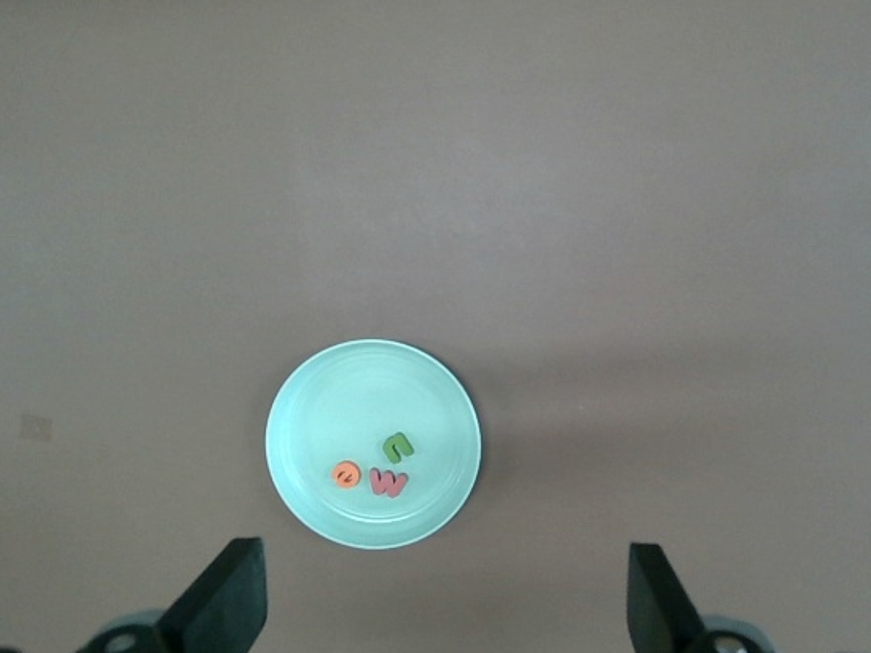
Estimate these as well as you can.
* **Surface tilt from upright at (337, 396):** 88°
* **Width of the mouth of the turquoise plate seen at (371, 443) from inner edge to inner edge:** 18.5cm
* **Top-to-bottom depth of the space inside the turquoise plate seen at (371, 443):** 1.9cm
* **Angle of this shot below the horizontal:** 82°
